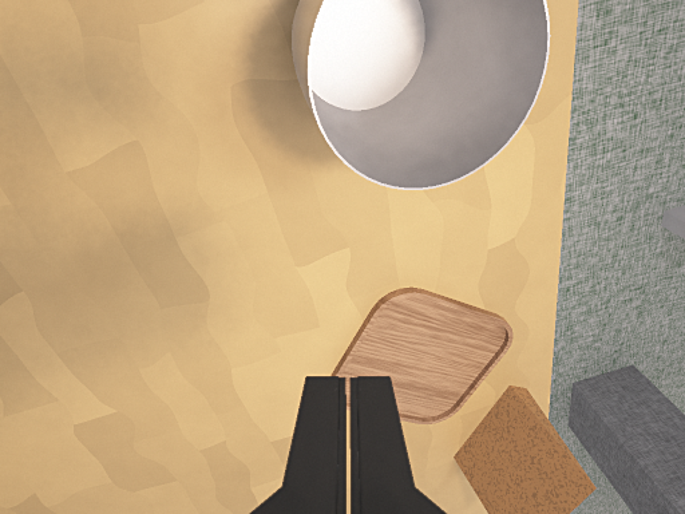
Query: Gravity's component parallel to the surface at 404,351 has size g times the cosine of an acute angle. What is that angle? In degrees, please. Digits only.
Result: 90
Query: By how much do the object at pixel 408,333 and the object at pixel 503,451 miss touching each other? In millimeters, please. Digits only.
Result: 56
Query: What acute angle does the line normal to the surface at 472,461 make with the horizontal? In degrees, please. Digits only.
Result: 12
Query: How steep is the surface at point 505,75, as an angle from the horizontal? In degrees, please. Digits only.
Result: 90
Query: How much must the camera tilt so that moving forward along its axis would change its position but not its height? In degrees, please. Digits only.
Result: 57
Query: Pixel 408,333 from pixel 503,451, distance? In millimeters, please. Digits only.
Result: 235
